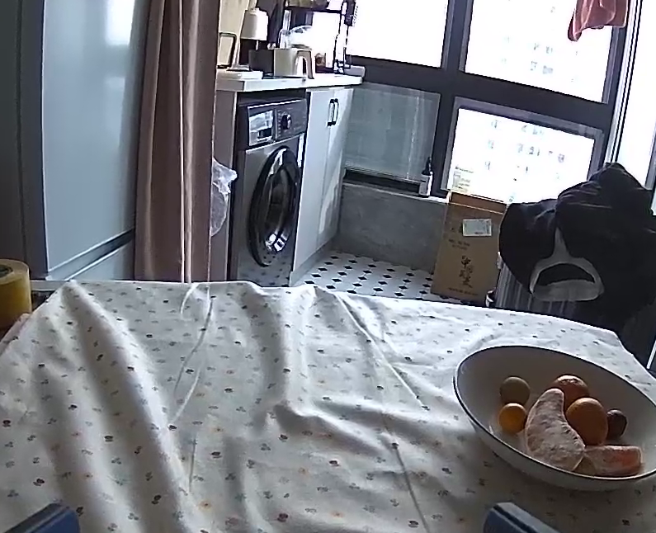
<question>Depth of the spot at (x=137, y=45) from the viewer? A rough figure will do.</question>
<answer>About 123 centimeters.</answer>
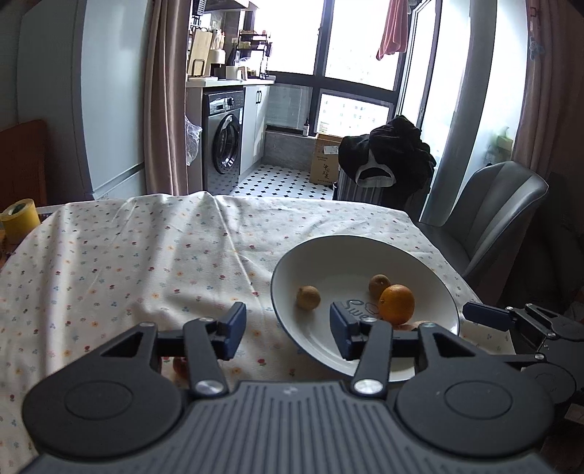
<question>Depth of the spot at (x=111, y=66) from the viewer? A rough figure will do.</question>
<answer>About 64 centimeters.</answer>
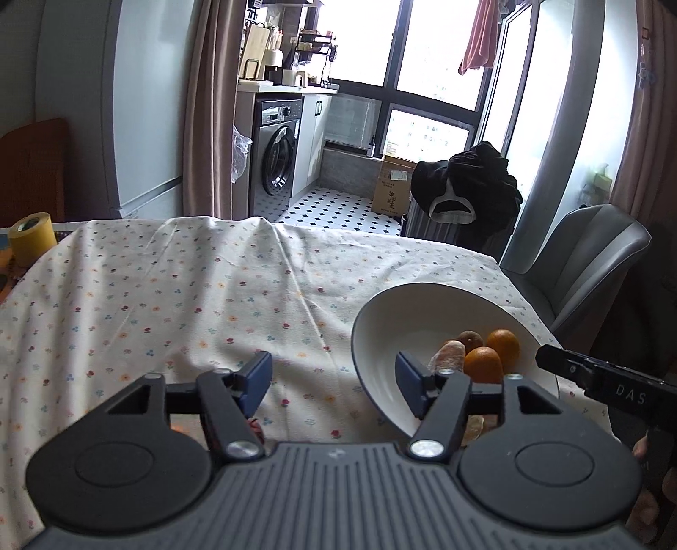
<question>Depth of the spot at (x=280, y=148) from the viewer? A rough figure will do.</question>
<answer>About 171 centimeters.</answer>
